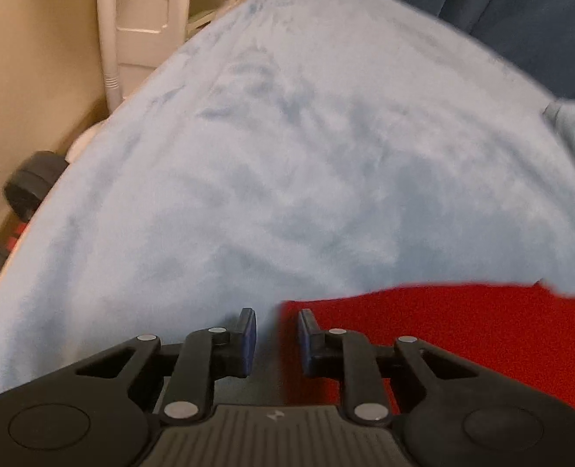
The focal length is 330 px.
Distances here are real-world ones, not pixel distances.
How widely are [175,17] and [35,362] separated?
725mm

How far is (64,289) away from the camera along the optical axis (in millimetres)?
153

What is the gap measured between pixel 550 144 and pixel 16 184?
1.126 m

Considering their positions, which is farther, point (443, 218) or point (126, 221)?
point (443, 218)

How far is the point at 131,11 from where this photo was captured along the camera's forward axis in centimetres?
55.9

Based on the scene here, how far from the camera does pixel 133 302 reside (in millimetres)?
162

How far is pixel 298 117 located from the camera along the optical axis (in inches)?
11.16

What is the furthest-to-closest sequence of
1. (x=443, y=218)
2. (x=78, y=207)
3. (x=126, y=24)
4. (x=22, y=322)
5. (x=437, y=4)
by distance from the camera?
(x=437, y=4) → (x=126, y=24) → (x=443, y=218) → (x=78, y=207) → (x=22, y=322)

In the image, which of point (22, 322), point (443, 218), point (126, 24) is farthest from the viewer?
point (126, 24)

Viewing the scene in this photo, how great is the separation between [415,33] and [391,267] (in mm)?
696

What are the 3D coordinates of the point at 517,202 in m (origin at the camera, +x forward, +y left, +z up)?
(0.332, -0.292, 0.041)

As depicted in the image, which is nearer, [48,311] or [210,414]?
[210,414]

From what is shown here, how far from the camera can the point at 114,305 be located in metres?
0.158

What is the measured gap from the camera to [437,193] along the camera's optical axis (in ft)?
0.937

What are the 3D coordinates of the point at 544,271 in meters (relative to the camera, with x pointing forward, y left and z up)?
(0.278, -0.291, -0.041)

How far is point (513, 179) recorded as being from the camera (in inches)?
14.17

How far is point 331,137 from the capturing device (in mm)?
281

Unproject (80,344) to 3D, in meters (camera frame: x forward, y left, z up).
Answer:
(0.140, 0.111, -0.059)

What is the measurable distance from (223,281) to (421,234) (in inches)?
6.43

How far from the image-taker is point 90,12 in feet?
1.721

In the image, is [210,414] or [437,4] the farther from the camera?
[437,4]

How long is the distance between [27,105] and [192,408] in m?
0.736

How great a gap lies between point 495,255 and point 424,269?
10.0 cm
